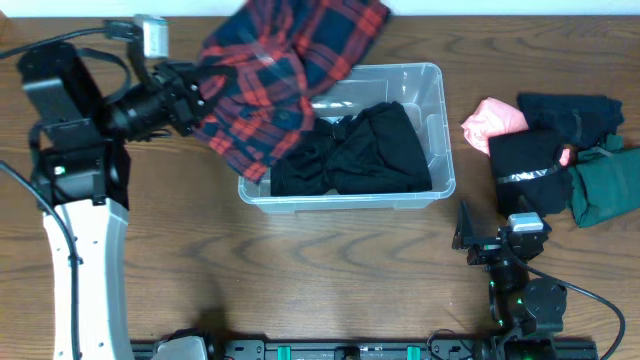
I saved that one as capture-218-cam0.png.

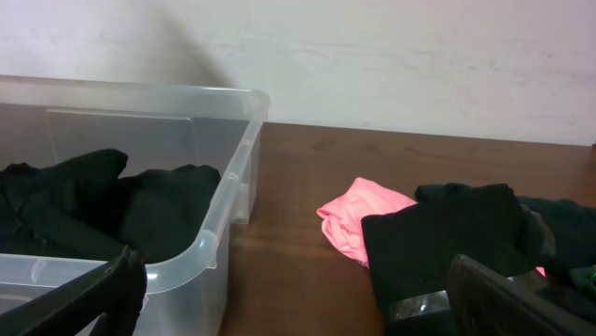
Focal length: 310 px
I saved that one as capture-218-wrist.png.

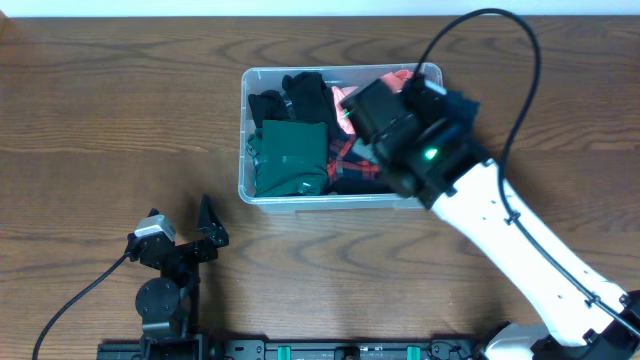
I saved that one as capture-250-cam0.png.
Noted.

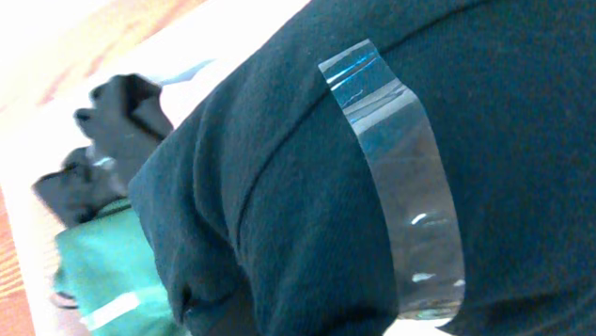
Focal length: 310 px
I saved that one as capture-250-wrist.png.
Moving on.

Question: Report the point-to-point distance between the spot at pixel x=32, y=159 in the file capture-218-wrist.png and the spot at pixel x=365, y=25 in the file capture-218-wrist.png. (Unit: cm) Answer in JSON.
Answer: {"answer_cm": 54.9}

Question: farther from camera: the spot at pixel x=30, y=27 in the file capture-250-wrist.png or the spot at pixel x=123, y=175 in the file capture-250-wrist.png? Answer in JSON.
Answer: {"answer": "spot at pixel x=30, y=27 in the file capture-250-wrist.png"}

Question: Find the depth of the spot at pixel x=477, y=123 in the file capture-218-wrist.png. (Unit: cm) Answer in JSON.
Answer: {"answer_cm": 60.0}

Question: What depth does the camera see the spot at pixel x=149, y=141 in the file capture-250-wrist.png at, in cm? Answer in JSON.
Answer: {"answer_cm": 23.7}

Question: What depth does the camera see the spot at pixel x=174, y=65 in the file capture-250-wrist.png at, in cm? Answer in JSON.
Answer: {"answer_cm": 26.9}

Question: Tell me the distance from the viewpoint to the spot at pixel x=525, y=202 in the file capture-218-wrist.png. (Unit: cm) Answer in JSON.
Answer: {"answer_cm": 36.9}

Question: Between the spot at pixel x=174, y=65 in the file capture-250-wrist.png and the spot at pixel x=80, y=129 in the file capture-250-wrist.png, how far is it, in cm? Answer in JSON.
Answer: {"answer_cm": 10.5}

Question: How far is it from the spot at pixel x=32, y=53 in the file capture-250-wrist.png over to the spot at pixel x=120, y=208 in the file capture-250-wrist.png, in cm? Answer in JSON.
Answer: {"answer_cm": 40.5}

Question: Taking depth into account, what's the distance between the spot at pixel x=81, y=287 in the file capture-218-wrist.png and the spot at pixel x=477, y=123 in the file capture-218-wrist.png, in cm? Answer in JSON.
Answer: {"answer_cm": 67.5}

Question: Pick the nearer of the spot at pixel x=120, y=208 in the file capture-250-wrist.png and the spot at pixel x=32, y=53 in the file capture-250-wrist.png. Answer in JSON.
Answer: {"answer": "spot at pixel x=120, y=208 in the file capture-250-wrist.png"}

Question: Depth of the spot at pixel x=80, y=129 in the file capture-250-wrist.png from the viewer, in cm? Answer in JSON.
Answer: {"answer_cm": 27.5}

